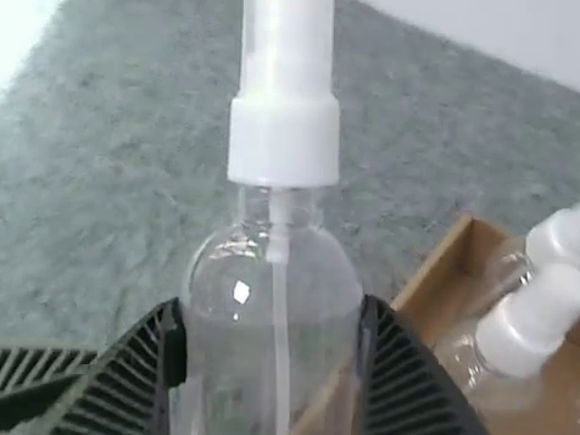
Compare the depth of pixel (414, 381) and the bottle at (272, 405); which is closer to the camera?
Answer: Pretty sure it's pixel (414, 381).
Given 400 mm, is pixel (537, 406) nearer the camera than that? Yes or no?
Answer: yes
distance camera pixel (150, 341)
In millimetres, please.
Answer: The depth is 114 mm.
The bottle at (272, 405) from pixel (150, 341), distance? In millimetres, please.
Answer: That's roughly 31 mm.
What's the distance to pixel (135, 208) from the camera position? In millimetres, please.
Answer: That's 356 mm.
Report the point-to-point distance between pixel (512, 122) and pixel (472, 105). In millimetres, please.
Answer: 31 mm or so.
